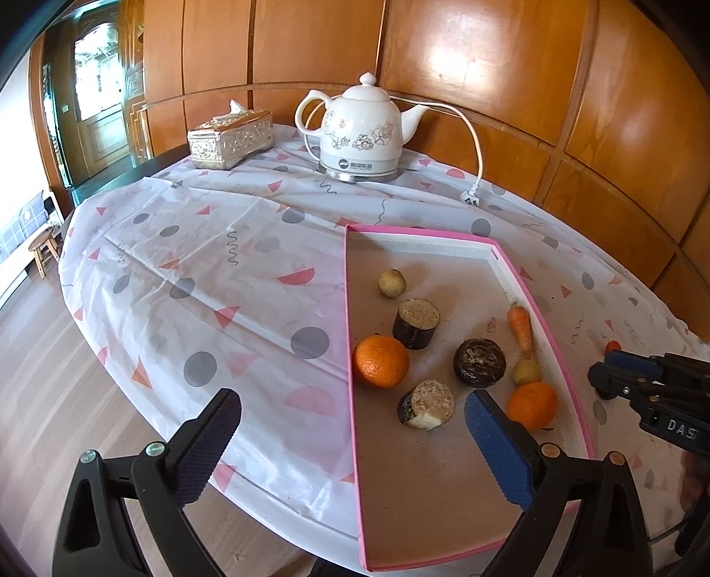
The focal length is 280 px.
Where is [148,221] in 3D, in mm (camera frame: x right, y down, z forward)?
(-333, -117, 344)

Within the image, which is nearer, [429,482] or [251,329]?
[429,482]

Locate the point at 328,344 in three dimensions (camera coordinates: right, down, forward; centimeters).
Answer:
(-2.1, 4.5, 21.7)

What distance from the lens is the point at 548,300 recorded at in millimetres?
297

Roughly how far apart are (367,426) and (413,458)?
4.0 centimetres

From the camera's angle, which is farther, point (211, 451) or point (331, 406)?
point (331, 406)

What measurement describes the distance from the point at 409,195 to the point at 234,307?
303 mm

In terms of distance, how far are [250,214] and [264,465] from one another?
308 mm

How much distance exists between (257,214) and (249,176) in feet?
0.49

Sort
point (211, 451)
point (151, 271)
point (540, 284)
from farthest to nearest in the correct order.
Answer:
point (540, 284) > point (151, 271) > point (211, 451)

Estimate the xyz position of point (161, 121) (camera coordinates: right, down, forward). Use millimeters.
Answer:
(-834, -755, 814)

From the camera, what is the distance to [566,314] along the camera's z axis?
0.29m

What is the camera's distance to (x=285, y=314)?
0.23m

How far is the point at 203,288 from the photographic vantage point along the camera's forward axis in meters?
0.25

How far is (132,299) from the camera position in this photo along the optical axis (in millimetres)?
228

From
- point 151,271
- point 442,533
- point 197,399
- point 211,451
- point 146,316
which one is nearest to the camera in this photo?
point 211,451

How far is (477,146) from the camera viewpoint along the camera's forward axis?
0.37 m

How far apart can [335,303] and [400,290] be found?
5.9 cm

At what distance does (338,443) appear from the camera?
163mm

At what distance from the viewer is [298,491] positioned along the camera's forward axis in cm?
14.2

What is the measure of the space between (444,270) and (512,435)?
0.796ft

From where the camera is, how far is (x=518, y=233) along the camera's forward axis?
36.2cm
